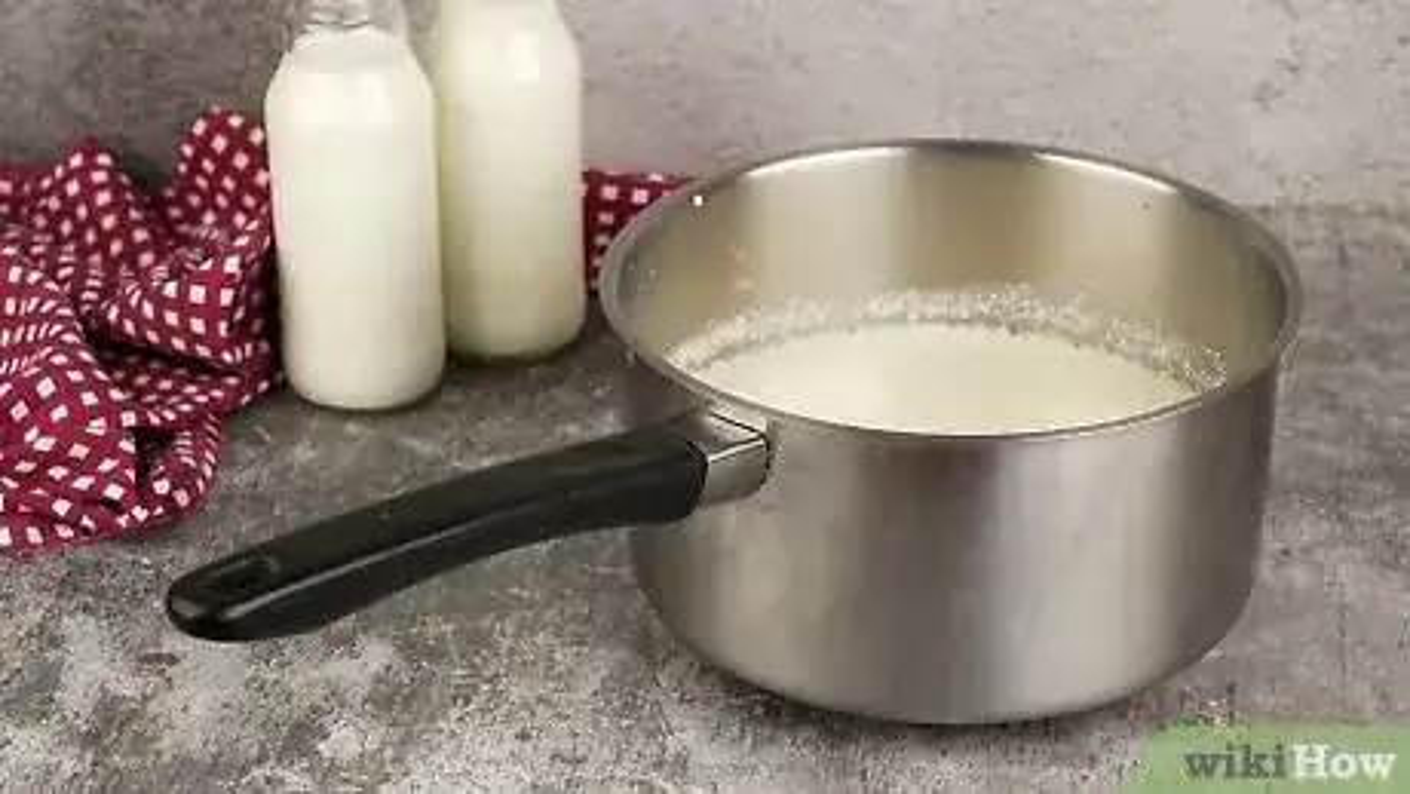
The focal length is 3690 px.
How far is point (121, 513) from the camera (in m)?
1.054
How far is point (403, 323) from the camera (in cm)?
112.7
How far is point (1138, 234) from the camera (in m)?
1.053
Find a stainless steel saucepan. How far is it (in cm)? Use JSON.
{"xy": [865, 501], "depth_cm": 89.4}
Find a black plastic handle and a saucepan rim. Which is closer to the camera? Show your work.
Black plastic handle: at (436, 531), depth ≈ 86.1 cm
Saucepan rim: at (948, 145), depth ≈ 106.9 cm
Comparison: 86.1 < 106.9
Closer to the camera: black plastic handle
